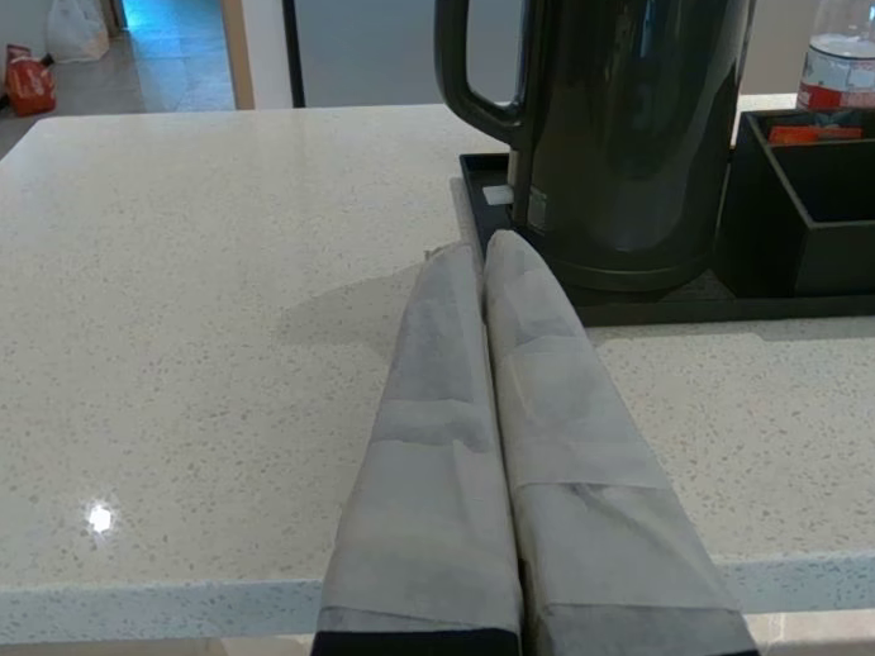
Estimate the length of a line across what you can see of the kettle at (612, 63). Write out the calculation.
Real size ≈ 18.6 cm
Edge pixels: (435, 29), (738, 88)
Size in pixels = √((738 − 435)² + (88 − 29)²) = 309 px
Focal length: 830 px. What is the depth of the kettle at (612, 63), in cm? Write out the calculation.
Distance = focal length × real size ÷ size in pixels = 830 × 18.6 ÷ 309 = 50.0 cm
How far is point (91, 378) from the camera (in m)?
0.493
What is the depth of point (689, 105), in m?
0.494
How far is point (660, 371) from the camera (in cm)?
49.0
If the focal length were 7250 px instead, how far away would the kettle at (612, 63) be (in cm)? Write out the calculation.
Distance = focal length × real size ÷ size in pixels = 7250 × 18.6 ÷ 309 = 436.4 cm
